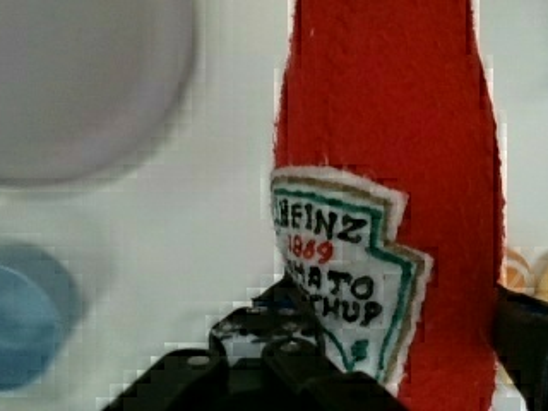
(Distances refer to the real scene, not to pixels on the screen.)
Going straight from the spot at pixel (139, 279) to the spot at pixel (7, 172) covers 118 mm.
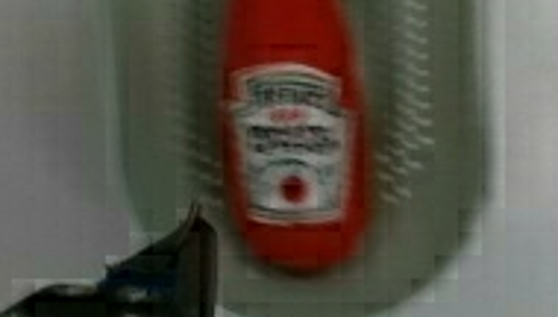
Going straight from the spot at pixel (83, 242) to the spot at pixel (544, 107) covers 235 mm.
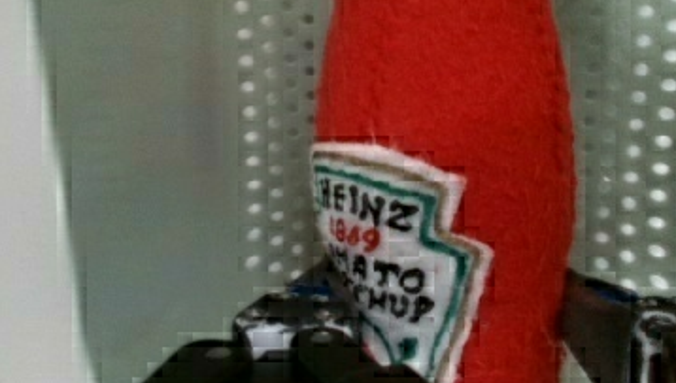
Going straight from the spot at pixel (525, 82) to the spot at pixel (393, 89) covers 29 mm.
